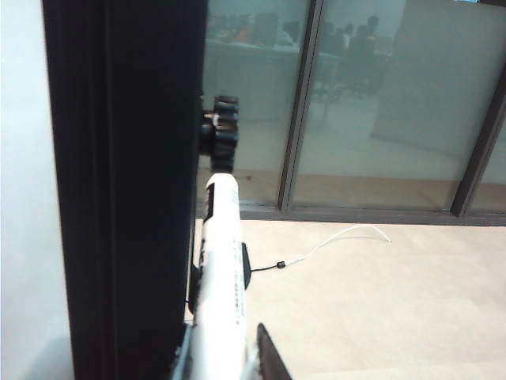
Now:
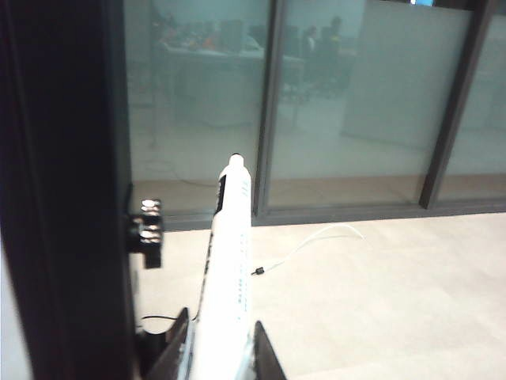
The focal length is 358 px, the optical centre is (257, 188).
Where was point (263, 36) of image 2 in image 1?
[298, 32]
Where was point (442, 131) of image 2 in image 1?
[479, 137]
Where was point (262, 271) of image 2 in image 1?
[283, 265]
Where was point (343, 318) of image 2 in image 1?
[364, 321]
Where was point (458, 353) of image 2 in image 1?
[483, 366]
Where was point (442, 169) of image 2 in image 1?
[477, 176]
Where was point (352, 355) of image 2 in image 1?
[371, 359]
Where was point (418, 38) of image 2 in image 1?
[459, 39]
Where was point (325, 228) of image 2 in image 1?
[350, 230]
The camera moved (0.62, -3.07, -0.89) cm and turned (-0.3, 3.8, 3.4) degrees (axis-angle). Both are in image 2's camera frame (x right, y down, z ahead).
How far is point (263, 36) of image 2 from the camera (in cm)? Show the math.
Same point in image 1: (298, 32)
Lens distortion: small
Without the rotation = (298, 32) rotated by (0.3, -3.8, -3.4) degrees = (265, 29)
Parallax in y = 29 - 36 = -7 px, too small to triangulate
Depth by eye ~ 154.4 cm
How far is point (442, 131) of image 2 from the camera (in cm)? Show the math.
Same point in image 1: (479, 137)
Lens distortion: small
Without the rotation = (479, 137) rotated by (0.3, -3.8, -3.4) degrees = (444, 125)
Parallax in y = 125 - 131 = -6 px, too small to triangulate
Depth by eye ~ 199.7 cm
